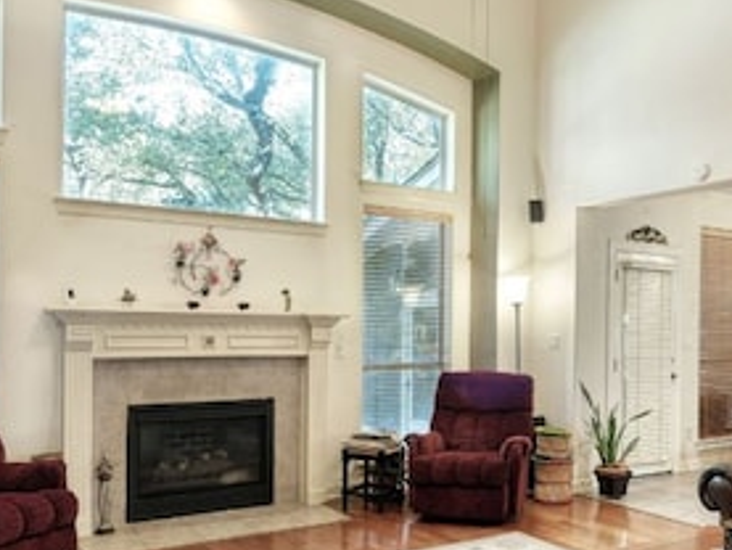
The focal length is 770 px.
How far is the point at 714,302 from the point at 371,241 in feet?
11.7

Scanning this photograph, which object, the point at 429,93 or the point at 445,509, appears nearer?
the point at 445,509

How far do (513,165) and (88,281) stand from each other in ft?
11.5

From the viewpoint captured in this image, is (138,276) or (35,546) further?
(138,276)

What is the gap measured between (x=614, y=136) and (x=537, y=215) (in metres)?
1.02

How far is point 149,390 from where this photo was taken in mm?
5599

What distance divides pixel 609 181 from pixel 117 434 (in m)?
4.08

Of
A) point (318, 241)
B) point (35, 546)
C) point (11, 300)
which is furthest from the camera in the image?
point (318, 241)

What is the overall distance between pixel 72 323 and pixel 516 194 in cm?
364

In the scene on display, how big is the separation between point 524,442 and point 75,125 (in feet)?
12.2

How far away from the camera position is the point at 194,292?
576cm

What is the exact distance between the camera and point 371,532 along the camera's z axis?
5080 millimetres

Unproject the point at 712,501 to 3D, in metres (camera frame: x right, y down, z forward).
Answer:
(1.89, 1.23, 3.90)

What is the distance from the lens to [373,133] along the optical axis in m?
6.60

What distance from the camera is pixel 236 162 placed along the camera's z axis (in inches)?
238

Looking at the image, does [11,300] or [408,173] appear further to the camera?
[408,173]

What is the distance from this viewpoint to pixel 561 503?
579 centimetres

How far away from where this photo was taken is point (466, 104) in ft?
23.0

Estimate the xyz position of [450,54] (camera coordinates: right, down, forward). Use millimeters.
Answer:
(758, -1866, 6654)

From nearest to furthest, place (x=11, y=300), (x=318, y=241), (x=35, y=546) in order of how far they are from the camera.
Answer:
(x=35, y=546)
(x=11, y=300)
(x=318, y=241)

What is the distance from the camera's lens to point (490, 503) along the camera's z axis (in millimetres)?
5202

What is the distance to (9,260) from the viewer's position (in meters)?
5.24

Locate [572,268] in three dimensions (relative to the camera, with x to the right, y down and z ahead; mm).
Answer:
(1747, -55, 6290)
